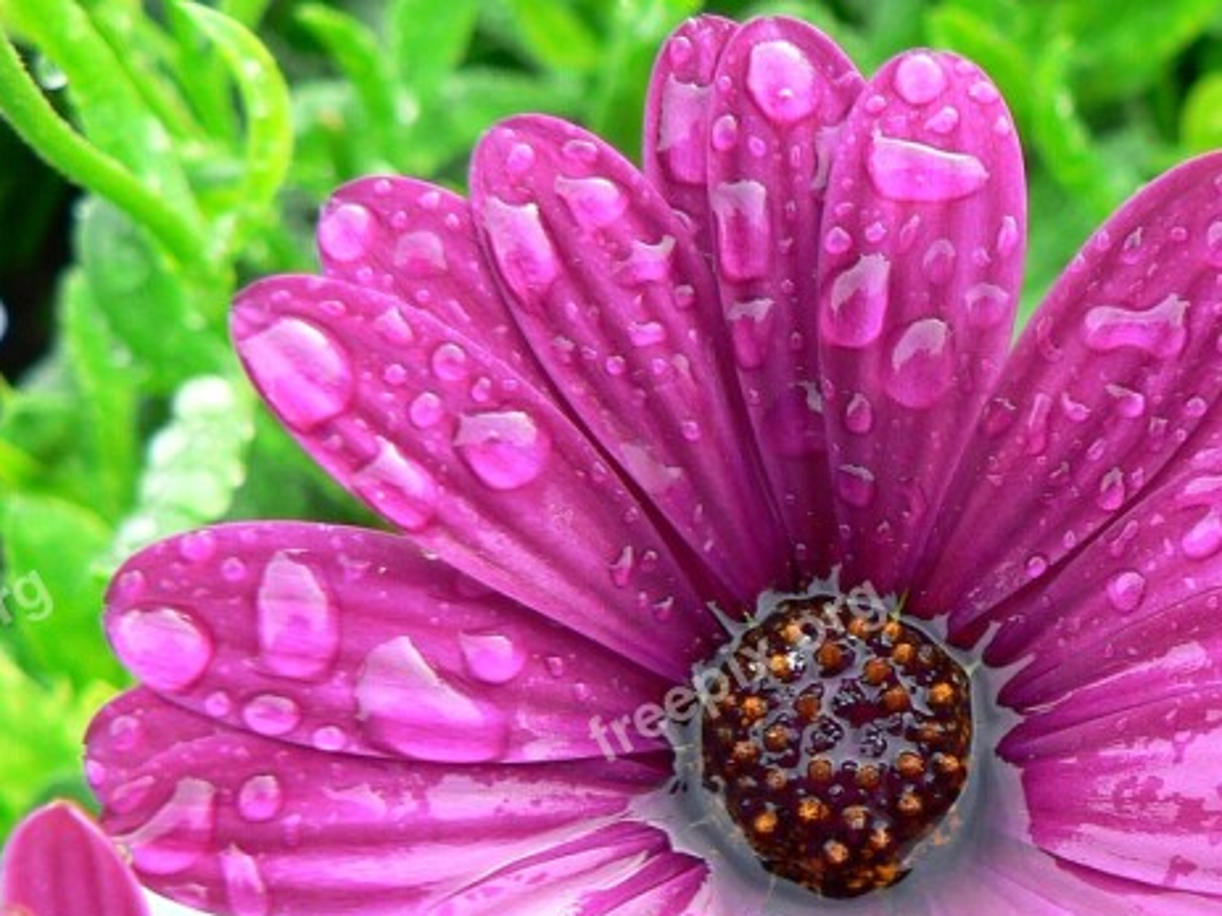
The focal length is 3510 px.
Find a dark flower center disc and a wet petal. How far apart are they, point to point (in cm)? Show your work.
Dark flower center disc: at (837, 743), depth: about 17.1 cm
Wet petal: at (323, 819), depth: about 14.2 cm
Difference in the image plane: about 2.1 cm
Depth difference = 17.1 - 14.2 = 2.9 cm
Total distance = sqrt(difference in the image plane^2 + depth difference^2) = sqrt(2.1^2 + 2.9^2) = 3.6 cm
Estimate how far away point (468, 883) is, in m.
0.147
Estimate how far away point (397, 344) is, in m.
0.142
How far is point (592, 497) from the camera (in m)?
0.152
